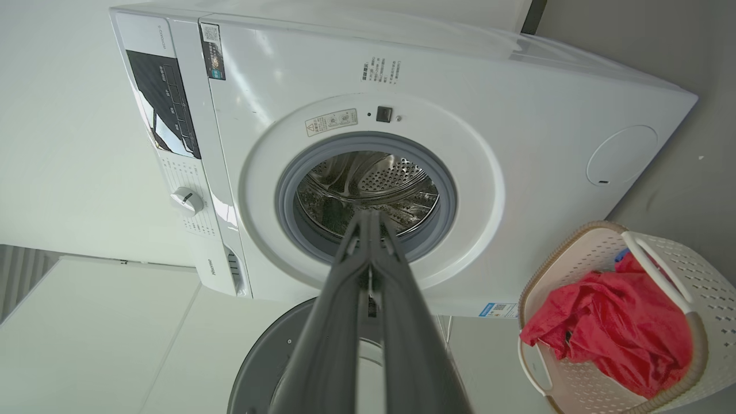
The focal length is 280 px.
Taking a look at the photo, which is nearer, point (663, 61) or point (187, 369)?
point (663, 61)

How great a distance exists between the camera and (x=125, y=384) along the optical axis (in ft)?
3.486

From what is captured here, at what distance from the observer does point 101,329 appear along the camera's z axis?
1.213 meters

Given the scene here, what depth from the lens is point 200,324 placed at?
1.285 metres

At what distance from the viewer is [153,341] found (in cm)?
120.1

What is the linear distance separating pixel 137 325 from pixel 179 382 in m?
0.369

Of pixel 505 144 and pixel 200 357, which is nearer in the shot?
pixel 505 144

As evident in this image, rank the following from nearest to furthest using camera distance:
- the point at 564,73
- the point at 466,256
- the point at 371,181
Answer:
1. the point at 564,73
2. the point at 466,256
3. the point at 371,181

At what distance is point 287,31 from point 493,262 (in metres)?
0.555

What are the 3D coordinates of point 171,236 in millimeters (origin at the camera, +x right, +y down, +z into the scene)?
(-935, 154, 1375)

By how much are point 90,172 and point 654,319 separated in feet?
5.596

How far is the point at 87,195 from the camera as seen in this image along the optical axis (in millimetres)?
1212

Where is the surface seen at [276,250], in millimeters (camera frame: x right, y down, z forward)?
(-187, 99, 612)

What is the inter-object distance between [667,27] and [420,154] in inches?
19.23

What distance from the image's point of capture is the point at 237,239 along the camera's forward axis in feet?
1.861

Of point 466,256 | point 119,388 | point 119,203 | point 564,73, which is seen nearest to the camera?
point 564,73

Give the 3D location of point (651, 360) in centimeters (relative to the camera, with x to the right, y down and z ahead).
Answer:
(38.7, 21.0, 36.0)

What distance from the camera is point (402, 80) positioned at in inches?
14.51

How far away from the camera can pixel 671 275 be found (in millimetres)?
310

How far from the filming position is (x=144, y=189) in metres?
1.192

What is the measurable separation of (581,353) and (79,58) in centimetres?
150.0

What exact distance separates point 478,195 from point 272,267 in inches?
17.50

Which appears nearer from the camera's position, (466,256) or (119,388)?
(466,256)
